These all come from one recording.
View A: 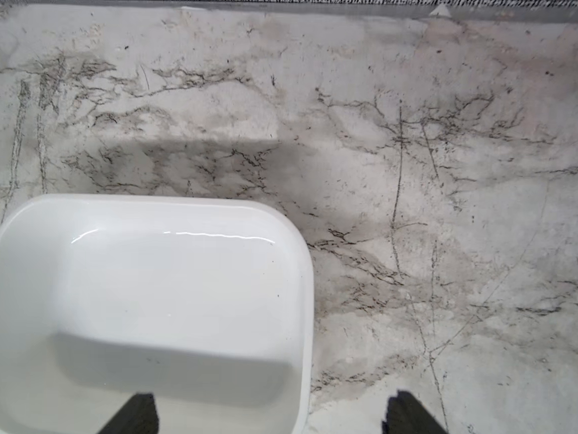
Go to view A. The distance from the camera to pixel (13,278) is 25.9cm.
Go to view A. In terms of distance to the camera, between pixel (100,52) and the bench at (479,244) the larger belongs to pixel (100,52).
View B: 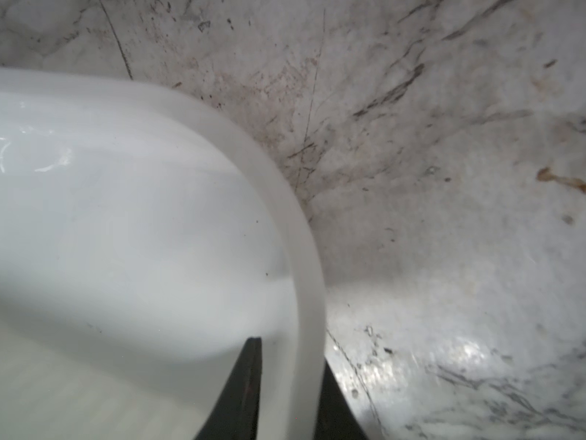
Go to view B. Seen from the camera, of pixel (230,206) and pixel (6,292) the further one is pixel (6,292).
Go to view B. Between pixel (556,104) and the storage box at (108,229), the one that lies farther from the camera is the storage box at (108,229).
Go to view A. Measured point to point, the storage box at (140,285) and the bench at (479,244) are 28.3cm apart.
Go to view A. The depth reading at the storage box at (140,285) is 28.9cm.
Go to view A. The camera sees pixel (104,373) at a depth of 28.1cm.
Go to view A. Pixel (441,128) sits 29.3cm from the camera.
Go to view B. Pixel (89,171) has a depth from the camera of 12.3cm.
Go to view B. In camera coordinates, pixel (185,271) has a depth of 12.2cm.
